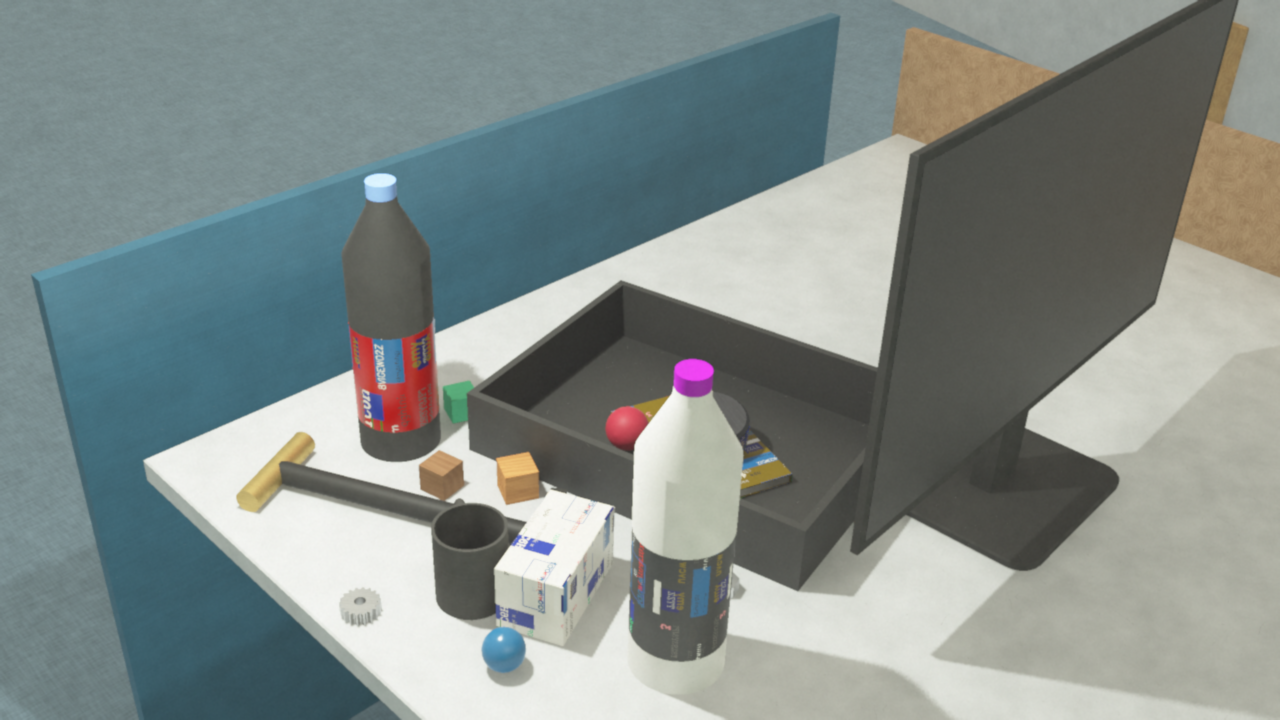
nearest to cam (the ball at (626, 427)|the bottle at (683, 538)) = bottle
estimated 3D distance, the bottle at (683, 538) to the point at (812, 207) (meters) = 1.0
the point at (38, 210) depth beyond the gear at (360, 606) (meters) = 2.3
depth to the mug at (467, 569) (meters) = 1.2
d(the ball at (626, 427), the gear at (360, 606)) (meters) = 0.3
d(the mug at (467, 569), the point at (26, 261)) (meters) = 2.5
